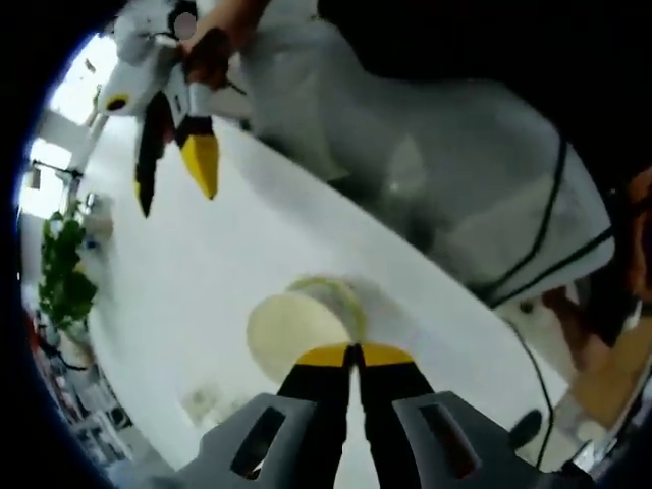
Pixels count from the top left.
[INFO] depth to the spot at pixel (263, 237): 0.259 m
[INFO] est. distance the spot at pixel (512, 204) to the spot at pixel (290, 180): 0.247 m
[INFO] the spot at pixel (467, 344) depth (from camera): 0.222 m
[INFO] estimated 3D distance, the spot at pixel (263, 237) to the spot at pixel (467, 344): 0.289 m
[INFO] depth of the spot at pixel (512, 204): 0.144 m
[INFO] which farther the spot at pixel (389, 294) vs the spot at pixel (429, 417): the spot at pixel (389, 294)
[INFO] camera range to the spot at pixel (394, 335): 0.234 m
